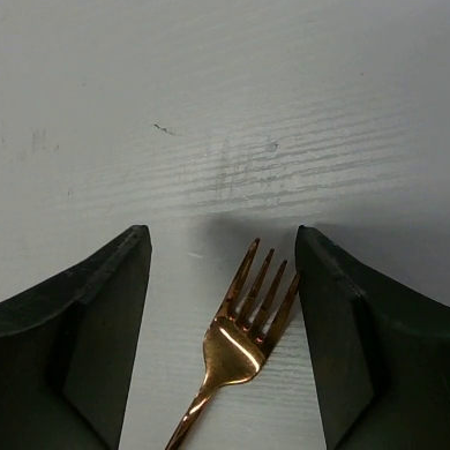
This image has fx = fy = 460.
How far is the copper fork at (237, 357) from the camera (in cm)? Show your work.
Actual span: about 2.2 cm
Edge pixels: (204, 340), (261, 369)
Span in pixels = sqrt((261 - 204)^2 + (369 - 340)^2) = 64 px
Depth = focal length * actual span / span in pixels = 460 * 2.2 / 64 = 15.8 cm
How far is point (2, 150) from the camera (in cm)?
21.0
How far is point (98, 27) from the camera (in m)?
0.185
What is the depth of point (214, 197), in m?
0.165
